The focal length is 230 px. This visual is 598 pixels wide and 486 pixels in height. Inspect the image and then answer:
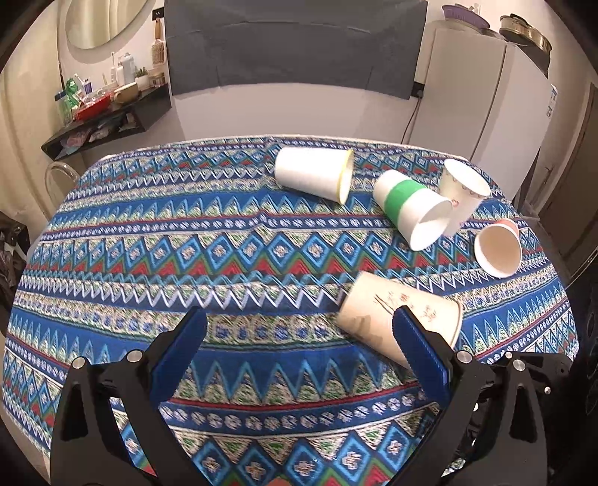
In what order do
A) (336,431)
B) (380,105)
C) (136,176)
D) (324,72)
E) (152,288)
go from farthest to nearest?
(380,105)
(324,72)
(136,176)
(152,288)
(336,431)

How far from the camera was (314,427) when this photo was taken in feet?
0.437

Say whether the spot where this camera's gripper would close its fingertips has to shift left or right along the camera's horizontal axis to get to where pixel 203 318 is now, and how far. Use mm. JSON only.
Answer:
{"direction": "left", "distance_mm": 49}

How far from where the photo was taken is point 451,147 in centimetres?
78.6

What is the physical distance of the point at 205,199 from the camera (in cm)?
28.9

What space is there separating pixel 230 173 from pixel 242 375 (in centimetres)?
28.2

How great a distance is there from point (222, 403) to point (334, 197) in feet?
0.795

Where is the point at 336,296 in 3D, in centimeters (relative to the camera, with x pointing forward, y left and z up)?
(21.2, -3.6, -4.9)

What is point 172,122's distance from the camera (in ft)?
2.939

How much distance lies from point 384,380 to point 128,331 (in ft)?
0.775

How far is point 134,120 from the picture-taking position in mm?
606

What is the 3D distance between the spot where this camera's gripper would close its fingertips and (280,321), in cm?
7.1

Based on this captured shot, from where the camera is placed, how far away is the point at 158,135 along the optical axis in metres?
0.930

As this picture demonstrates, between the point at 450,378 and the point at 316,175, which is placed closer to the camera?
the point at 450,378

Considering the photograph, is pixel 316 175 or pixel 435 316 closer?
pixel 435 316

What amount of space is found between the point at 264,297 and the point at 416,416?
17.8 centimetres

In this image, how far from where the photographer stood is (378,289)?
159 millimetres

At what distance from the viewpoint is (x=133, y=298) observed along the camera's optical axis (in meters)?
0.187

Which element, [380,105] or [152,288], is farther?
[380,105]

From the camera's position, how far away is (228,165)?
350 millimetres

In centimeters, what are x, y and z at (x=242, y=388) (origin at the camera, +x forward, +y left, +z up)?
(15.0, 4.3, -11.2)

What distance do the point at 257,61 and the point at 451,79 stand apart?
860mm

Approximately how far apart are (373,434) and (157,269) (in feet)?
0.844

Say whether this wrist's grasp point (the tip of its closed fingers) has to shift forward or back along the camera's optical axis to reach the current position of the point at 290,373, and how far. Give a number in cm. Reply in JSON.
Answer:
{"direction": "forward", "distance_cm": 3.2}

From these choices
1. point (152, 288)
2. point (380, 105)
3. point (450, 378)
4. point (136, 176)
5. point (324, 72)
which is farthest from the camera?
point (380, 105)

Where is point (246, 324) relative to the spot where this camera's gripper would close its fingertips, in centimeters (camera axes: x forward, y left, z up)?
(5.6, 4.4, -3.5)

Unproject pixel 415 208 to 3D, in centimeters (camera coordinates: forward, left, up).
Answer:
(22.2, -12.6, 3.7)
